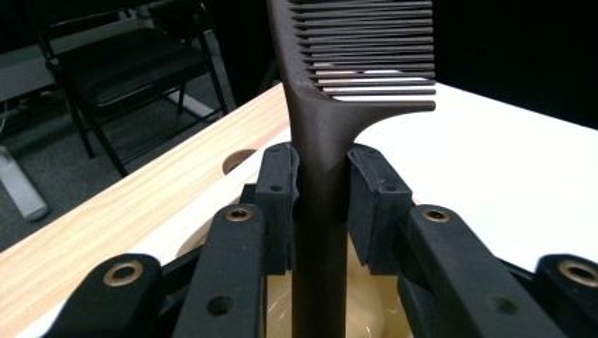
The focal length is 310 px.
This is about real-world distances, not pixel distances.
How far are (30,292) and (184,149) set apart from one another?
0.175 meters

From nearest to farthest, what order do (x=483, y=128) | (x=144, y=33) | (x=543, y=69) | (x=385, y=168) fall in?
(x=385, y=168), (x=483, y=128), (x=543, y=69), (x=144, y=33)

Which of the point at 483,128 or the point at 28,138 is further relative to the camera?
the point at 28,138

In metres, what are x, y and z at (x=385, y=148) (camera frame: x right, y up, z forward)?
(0.087, 0.021, 0.308)

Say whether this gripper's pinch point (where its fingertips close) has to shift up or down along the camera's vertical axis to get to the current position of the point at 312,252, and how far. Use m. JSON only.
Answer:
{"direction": "down", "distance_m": 0.024}

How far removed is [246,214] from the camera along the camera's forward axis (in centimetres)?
7.3

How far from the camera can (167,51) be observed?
1.017 m

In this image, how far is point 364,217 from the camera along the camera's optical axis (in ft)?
0.274

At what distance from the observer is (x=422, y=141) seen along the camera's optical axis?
12.50 inches

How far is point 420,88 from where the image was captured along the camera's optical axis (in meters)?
0.094

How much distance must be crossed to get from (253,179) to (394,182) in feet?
0.677

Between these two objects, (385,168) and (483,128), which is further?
(483,128)

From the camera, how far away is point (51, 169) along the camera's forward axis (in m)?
1.222

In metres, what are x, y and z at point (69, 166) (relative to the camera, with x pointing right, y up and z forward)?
(-0.933, 0.010, 1.235)

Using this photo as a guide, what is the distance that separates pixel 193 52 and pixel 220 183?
89.2cm

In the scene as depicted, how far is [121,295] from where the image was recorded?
2.11 inches

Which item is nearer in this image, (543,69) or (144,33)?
(543,69)

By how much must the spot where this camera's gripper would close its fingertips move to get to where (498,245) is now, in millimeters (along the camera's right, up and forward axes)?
(140, -55, 116)

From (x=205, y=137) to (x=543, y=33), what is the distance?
37.97 inches

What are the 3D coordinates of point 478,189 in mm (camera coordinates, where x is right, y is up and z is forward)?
(159, -18, 269)

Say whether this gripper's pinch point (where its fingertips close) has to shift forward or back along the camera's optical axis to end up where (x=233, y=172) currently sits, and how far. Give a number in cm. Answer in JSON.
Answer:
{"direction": "forward", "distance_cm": 17.2}

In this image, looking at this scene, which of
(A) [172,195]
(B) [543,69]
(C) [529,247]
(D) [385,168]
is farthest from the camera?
(B) [543,69]

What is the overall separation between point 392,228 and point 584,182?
1.002 ft

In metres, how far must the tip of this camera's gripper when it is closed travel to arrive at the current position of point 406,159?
0.207

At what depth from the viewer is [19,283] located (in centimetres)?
22.9

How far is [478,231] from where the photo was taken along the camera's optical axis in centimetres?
23.7

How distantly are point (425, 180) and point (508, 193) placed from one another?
0.070 m
